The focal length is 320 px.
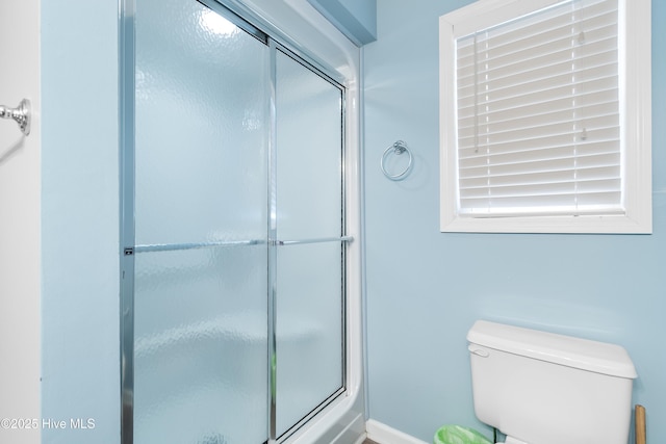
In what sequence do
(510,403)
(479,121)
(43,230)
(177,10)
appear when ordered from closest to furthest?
(43,230) < (177,10) < (510,403) < (479,121)

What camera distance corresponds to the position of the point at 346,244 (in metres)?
1.77

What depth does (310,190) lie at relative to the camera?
61.1 inches

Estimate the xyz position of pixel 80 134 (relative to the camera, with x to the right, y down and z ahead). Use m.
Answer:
(-0.55, -0.19, 0.70)

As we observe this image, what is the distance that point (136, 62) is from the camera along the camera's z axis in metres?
0.91

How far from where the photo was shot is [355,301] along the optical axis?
1.74 meters

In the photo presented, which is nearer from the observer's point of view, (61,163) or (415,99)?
(61,163)

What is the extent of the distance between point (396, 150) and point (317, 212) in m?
0.52

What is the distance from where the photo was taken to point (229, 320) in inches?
46.3

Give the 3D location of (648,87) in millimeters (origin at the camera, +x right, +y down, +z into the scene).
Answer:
(1063, -452, 1087)

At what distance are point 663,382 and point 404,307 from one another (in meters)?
0.94

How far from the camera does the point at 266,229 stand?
1309 millimetres

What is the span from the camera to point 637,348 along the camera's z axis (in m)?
1.13

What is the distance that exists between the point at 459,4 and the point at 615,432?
68.6 inches

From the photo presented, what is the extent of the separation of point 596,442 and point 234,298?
4.26 feet

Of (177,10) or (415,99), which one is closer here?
(177,10)

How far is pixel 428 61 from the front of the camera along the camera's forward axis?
60.9 inches

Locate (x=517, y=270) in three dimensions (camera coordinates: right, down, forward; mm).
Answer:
(766, 203, 1338)

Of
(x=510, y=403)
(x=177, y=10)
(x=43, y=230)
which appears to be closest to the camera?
(x=43, y=230)

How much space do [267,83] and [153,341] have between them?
1.01 metres

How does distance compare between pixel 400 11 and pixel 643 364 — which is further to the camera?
pixel 400 11

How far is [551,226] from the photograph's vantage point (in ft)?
4.13

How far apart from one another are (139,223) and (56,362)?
385mm
